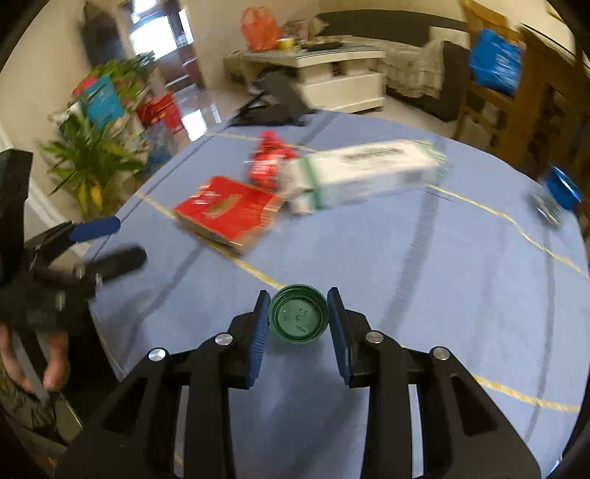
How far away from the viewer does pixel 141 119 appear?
1.275 m

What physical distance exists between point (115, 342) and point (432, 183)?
341mm

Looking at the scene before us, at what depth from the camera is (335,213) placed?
18.9cm

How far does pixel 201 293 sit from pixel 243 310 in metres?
0.040

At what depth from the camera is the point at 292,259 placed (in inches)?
6.59

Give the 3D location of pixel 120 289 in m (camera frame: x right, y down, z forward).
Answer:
(-0.181, 0.052, 0.175)

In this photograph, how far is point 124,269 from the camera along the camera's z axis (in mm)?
103

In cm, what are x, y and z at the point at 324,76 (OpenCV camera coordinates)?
(14.7, -89.4, 101.6)

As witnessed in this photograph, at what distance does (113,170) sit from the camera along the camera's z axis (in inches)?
19.69

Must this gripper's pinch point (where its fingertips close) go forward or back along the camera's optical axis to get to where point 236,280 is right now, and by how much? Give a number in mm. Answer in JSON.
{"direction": "forward", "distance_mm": 34}

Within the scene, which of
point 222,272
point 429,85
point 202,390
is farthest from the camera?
point 429,85

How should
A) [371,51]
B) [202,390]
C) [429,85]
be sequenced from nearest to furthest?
[202,390] → [371,51] → [429,85]

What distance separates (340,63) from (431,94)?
639 mm

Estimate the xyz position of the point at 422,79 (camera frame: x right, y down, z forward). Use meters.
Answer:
(0.819, -1.045, 1.047)

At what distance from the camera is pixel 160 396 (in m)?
0.045

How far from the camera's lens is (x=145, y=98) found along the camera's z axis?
4.361 ft

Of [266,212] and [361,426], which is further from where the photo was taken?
[266,212]

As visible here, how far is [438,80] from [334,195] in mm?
1505

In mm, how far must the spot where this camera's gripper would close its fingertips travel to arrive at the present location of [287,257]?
47

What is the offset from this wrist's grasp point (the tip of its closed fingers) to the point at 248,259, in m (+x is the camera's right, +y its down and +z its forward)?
(-0.039, -0.020, 0.044)

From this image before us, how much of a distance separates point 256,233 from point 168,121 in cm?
192.9

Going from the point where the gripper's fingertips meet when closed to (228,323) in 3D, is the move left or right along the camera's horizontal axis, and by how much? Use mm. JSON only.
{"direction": "left", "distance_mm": 48}

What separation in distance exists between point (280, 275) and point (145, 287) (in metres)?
0.129

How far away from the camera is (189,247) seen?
190 millimetres

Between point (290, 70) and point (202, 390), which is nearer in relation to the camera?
point (202, 390)

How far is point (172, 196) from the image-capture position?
24.7 centimetres

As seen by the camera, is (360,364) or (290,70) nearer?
(360,364)
